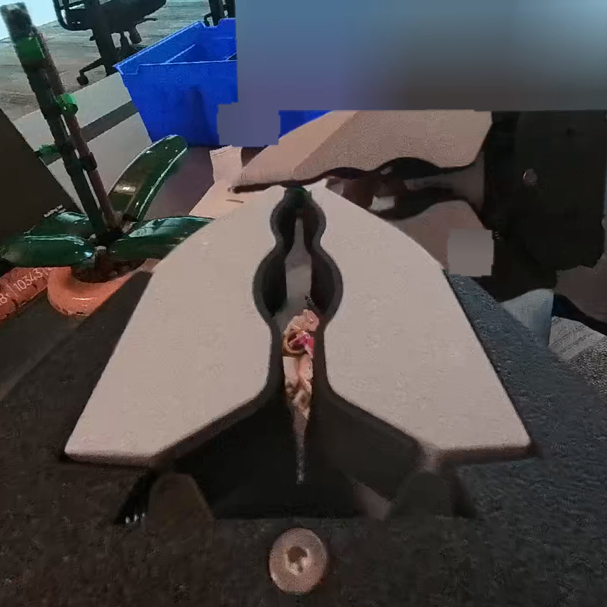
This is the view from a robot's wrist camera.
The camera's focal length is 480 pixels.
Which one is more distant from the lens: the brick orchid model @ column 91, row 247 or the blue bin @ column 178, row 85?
The blue bin
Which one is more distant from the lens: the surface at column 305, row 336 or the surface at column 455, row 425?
The surface at column 305, row 336
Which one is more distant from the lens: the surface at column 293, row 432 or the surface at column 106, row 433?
The surface at column 293, row 432
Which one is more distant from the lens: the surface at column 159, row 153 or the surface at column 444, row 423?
The surface at column 159, row 153
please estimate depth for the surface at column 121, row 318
About 8.6 cm
